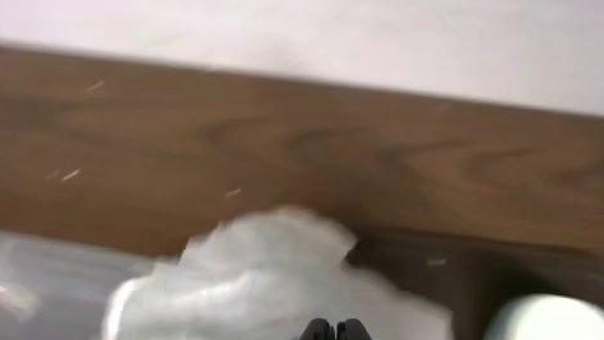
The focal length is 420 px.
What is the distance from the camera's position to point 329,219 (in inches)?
15.42

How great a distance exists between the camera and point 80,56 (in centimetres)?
50.3

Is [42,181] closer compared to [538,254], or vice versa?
[538,254]

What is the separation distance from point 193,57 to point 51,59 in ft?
0.529

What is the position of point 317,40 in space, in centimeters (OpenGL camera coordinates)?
(1.8, 13.6, -44.4)

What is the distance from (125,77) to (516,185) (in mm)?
445

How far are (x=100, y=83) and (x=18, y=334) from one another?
0.270m

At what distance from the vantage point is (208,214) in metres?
0.394

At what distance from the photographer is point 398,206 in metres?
0.400

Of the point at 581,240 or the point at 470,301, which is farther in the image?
the point at 581,240

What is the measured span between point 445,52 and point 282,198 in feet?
0.749

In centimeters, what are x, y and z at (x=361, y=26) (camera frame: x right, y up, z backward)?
(6.0, 14.4, -42.1)

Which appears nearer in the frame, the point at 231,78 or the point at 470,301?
the point at 470,301

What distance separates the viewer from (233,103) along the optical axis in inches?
18.49

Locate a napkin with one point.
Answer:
(259, 284)

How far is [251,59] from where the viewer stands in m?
0.481

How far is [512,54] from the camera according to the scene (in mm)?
420

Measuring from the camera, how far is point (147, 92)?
1.563 feet
